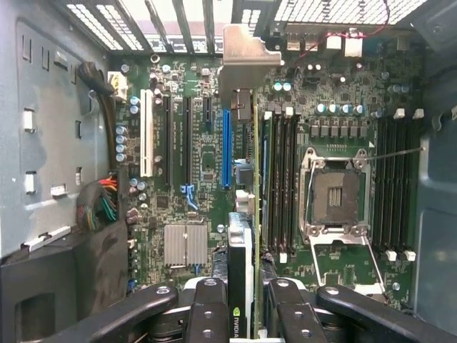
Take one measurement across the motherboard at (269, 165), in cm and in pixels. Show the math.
True size ≈ 31.7 cm
Opposite edges: (117, 156), (416, 175)
Size in the image = √((416 − 117)² + (175 − 156)²) = 300 px
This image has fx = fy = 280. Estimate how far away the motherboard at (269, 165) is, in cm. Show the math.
Depth = focal length × true size / size in the image = 280 × 31.7 / 300 = 29.6 cm
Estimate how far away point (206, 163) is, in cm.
29.4
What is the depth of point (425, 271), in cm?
29.0
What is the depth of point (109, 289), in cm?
23.1
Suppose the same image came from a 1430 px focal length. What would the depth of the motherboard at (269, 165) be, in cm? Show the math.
Depth = focal length × true size / size in the image = 1430 × 31.7 / 300 = 151.1 cm
